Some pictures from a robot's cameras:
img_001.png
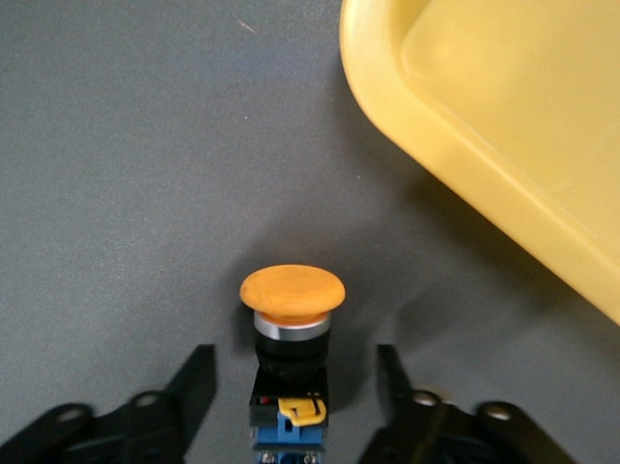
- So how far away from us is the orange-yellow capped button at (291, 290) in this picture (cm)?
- 13.2 cm.
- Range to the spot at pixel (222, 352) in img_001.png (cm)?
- 16.5 cm.
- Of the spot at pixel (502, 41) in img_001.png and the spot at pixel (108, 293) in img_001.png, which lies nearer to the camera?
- The spot at pixel (502, 41) in img_001.png.
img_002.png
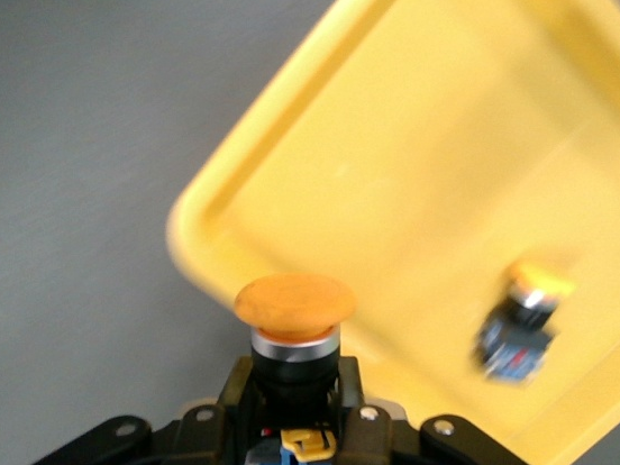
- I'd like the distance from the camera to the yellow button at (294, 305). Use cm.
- 13.9 cm.
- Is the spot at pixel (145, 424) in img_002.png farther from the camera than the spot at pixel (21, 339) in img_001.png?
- No.
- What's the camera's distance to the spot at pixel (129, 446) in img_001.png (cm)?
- 8.6 cm.
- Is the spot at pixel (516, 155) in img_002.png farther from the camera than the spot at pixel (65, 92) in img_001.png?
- Yes.
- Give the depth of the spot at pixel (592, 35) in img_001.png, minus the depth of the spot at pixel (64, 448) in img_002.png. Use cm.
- 3.3 cm.
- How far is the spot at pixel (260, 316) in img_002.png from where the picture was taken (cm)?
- 13.7 cm.
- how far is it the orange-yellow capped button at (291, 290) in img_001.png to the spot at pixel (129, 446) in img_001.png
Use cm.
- 6.5 cm.
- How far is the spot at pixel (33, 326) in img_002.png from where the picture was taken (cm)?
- 29.3 cm.
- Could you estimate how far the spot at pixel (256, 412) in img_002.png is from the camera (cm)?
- 14.2 cm.
